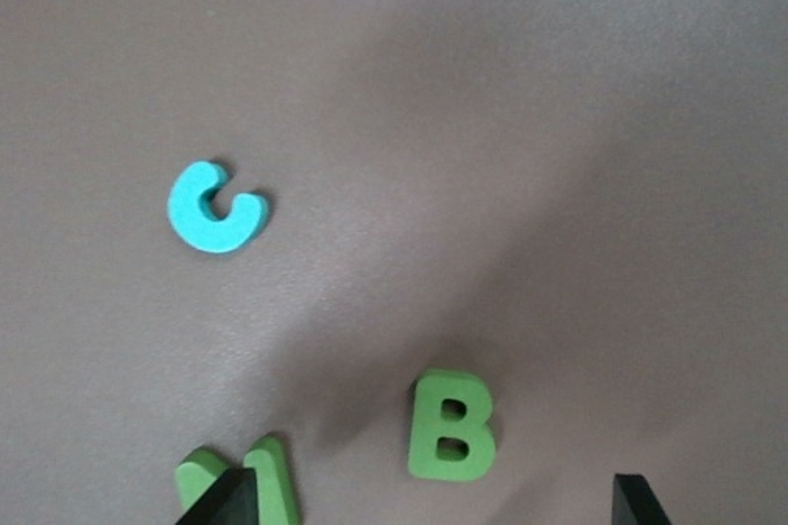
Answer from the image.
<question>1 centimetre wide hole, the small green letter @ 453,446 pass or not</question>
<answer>No.</answer>
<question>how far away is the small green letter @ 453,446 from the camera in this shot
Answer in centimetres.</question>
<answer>The depth is 18.1 centimetres.</answer>
